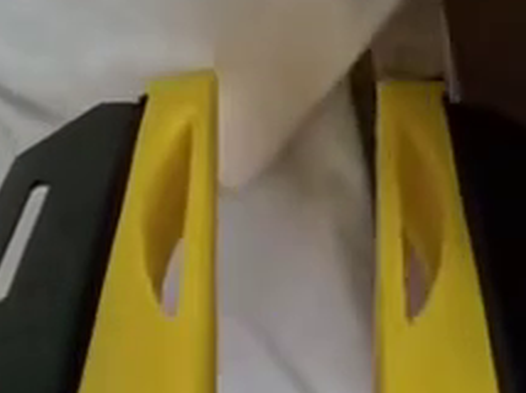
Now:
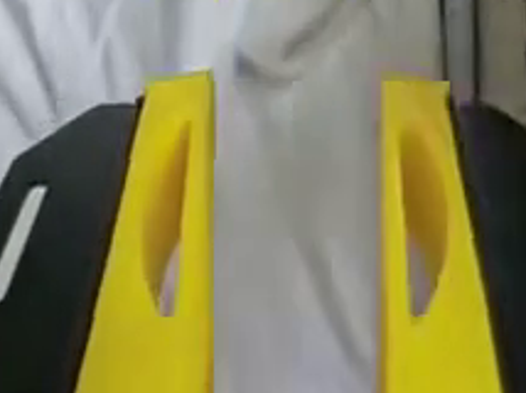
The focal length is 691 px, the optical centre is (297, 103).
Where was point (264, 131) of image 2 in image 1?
out of view
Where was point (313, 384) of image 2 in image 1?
hidden
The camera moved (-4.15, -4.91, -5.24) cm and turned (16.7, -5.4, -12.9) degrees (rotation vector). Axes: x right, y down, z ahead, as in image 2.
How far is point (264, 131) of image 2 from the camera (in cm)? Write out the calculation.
In image 1: out of view, so can't triangulate
Depth ≈ 27.8 cm
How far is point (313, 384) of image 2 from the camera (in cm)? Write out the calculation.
In image 1: hidden, so can't triangulate
Depth ≈ 26.2 cm
